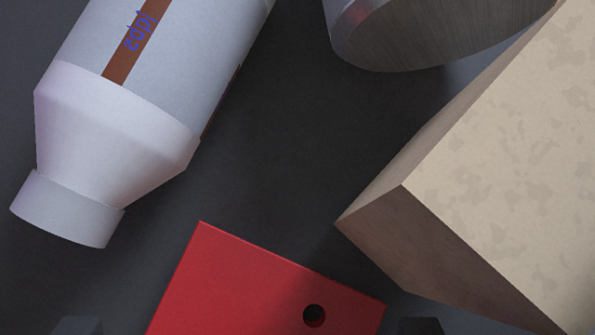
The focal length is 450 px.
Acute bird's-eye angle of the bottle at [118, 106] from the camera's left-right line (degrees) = 65
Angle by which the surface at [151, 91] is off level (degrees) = 31
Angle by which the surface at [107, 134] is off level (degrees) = 36
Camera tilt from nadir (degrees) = 11
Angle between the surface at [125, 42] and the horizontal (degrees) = 3
